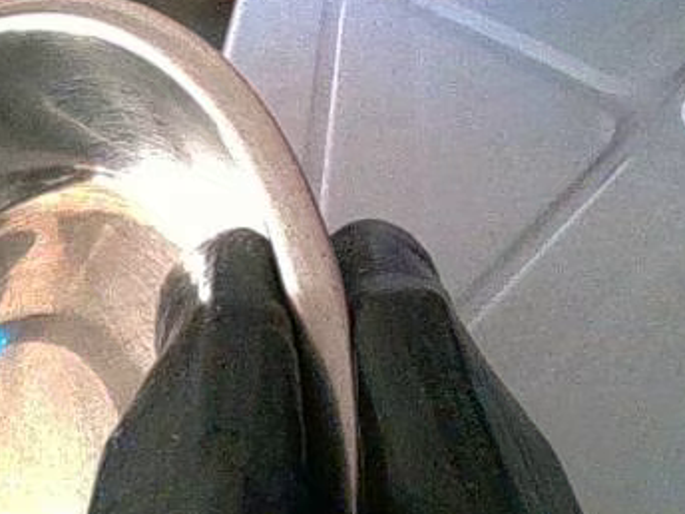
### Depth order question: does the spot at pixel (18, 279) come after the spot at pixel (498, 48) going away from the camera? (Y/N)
N.

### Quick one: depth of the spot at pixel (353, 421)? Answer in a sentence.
The spot at pixel (353, 421) lies at roughly 7.2 cm from the camera.

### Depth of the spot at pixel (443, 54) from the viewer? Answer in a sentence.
Measured from the camera, the spot at pixel (443, 54) is 19.0 cm away.

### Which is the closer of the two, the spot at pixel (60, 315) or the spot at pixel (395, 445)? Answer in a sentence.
Checking the spot at pixel (60, 315) against the spot at pixel (395, 445), the one with less depth is the spot at pixel (395, 445).

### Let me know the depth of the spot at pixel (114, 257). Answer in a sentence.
The depth of the spot at pixel (114, 257) is 14.2 cm.

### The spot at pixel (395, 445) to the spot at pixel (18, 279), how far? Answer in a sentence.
The segment joining the spot at pixel (395, 445) and the spot at pixel (18, 279) has a length of 11.3 cm.

